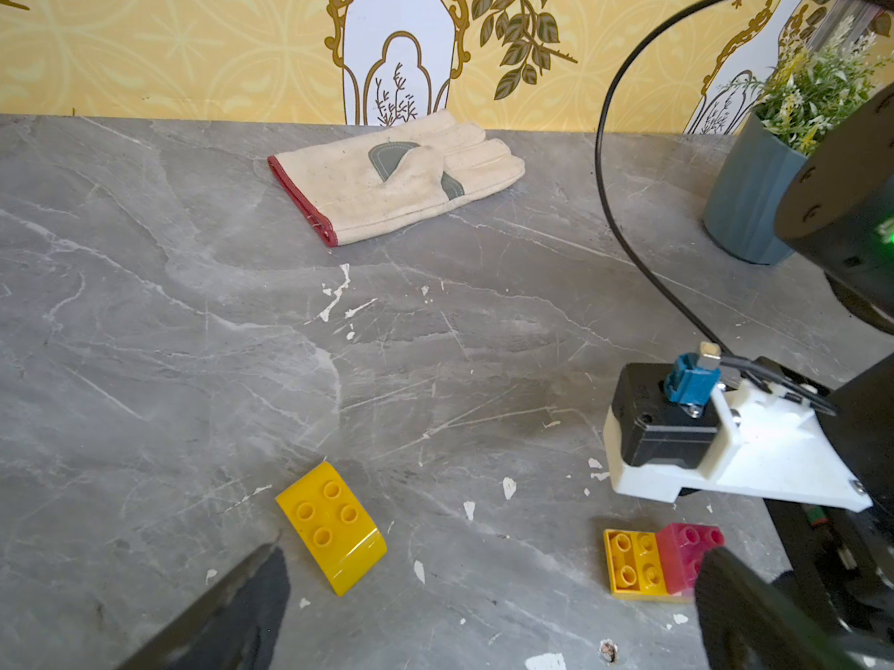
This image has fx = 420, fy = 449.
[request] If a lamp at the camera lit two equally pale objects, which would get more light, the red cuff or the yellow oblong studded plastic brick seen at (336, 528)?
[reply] The yellow oblong studded plastic brick
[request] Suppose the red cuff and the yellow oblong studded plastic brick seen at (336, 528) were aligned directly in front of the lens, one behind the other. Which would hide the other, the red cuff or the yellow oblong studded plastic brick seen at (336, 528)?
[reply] The yellow oblong studded plastic brick
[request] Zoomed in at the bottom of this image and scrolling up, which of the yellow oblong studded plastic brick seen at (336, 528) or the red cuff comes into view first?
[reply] The yellow oblong studded plastic brick
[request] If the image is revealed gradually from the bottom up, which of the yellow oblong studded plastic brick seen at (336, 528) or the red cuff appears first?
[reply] The yellow oblong studded plastic brick
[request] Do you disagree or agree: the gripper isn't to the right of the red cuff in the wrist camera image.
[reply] Disagree
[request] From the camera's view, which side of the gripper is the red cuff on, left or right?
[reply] Left
